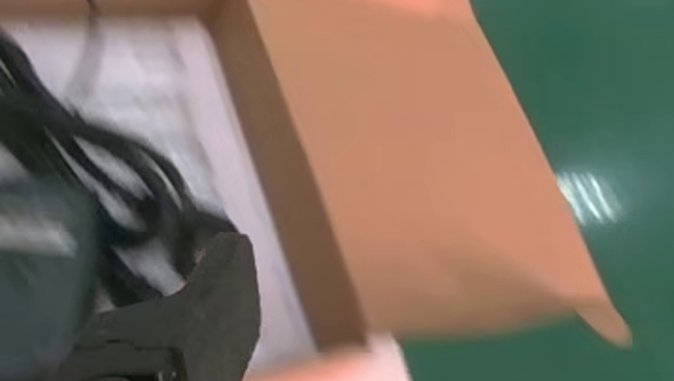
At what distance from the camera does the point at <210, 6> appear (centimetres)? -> Depth: 47.8 centimetres.
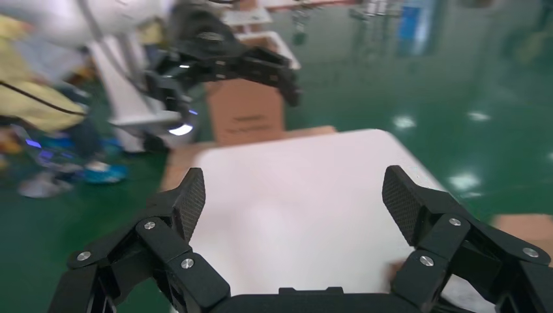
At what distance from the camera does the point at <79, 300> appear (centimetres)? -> Depth: 7.3 centimetres.
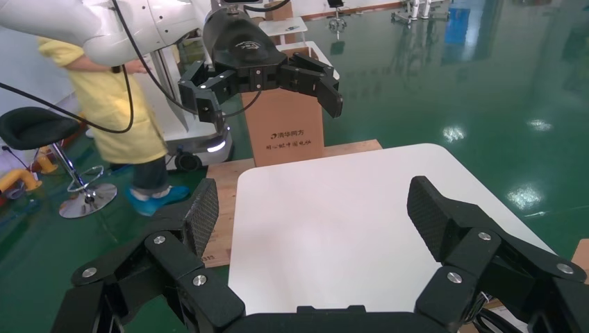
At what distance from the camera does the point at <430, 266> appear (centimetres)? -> Depth: 52.9 centimetres.
